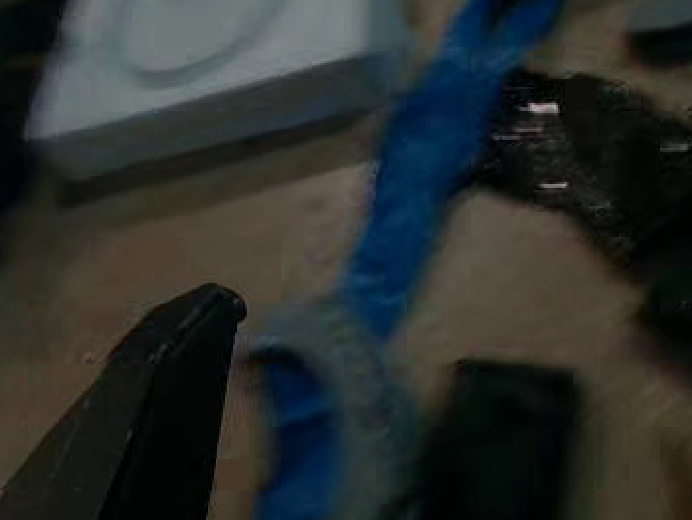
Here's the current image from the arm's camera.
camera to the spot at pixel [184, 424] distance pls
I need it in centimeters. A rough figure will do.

9 centimetres

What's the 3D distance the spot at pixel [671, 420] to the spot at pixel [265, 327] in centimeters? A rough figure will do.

8 centimetres

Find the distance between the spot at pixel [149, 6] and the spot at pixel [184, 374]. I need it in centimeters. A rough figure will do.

19 centimetres

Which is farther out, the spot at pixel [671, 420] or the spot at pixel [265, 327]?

The spot at pixel [265, 327]

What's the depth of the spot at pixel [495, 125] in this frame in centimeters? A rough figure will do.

18 centimetres

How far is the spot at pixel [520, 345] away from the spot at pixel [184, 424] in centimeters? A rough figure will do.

9 centimetres

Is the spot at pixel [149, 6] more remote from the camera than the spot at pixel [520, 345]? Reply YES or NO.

YES

